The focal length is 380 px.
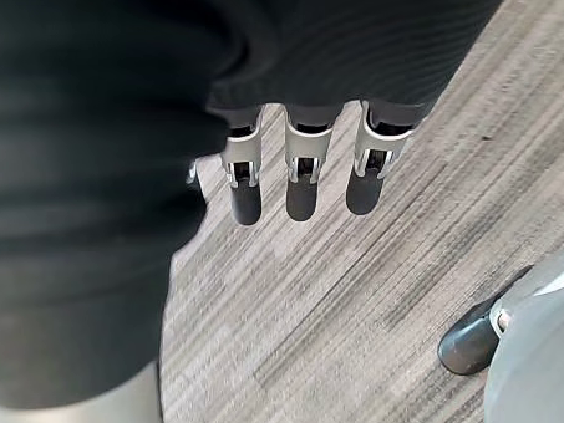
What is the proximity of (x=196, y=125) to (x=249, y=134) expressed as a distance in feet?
0.293

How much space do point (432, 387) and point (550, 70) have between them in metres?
0.505

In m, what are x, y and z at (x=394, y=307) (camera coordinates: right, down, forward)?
(0.178, 0.153, 0.581)

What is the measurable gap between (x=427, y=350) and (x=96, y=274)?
596mm

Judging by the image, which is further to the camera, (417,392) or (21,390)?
(417,392)

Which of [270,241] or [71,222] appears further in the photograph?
[270,241]

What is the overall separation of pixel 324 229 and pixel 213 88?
58.0cm

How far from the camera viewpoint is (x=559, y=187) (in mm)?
547

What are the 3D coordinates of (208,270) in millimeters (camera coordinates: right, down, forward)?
(-138, 112, 695)

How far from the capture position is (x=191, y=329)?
68.4 cm

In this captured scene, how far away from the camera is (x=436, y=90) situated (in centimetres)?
10.4

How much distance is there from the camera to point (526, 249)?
1.780 feet

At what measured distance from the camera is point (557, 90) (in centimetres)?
57.4

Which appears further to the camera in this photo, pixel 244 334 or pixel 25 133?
pixel 244 334

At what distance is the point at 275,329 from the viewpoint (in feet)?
2.077

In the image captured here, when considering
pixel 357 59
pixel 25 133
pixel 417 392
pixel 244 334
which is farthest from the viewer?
pixel 244 334

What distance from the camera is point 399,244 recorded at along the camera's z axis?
59.8 cm

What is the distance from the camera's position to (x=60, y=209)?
49mm

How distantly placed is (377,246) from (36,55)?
0.597 metres

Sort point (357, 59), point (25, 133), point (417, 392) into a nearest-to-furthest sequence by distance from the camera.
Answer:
point (25, 133)
point (357, 59)
point (417, 392)

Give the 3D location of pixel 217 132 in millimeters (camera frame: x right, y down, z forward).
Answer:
(-11, -13, 65)

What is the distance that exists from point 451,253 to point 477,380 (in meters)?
0.188

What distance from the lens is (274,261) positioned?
2.155 ft
